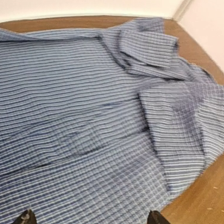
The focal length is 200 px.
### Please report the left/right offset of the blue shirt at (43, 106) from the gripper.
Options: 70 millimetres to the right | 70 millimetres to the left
70 millimetres to the left

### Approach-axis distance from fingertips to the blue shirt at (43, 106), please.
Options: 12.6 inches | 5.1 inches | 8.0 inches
8.0 inches

